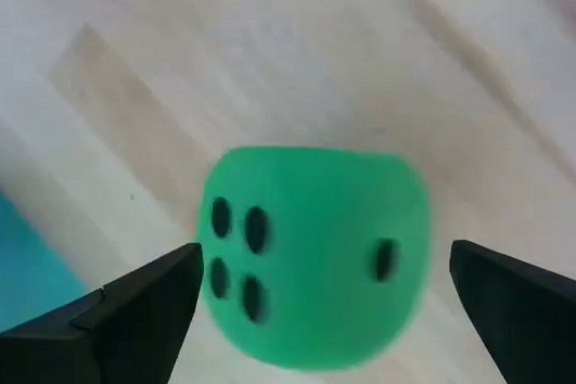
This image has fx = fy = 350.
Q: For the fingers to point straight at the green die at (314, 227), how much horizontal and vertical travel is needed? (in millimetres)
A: left by 4 and up by 8
